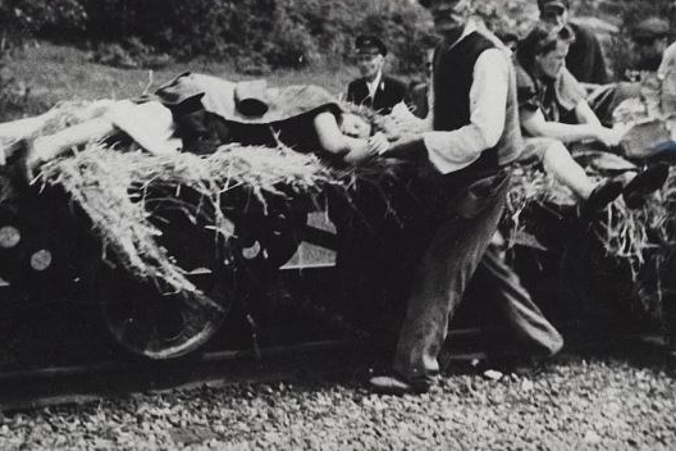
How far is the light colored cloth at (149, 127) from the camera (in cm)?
404.3
